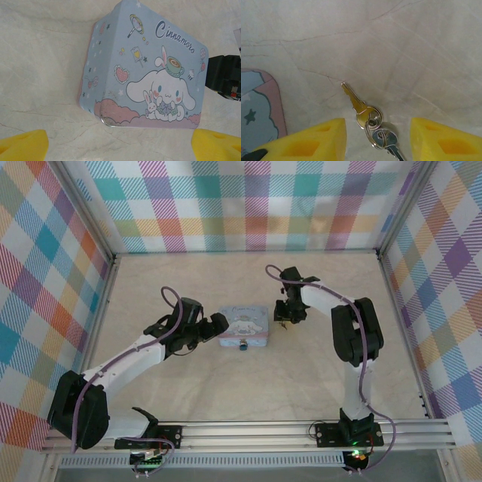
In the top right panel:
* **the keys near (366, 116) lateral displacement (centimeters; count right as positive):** -0.5
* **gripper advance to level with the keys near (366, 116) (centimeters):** 1.1
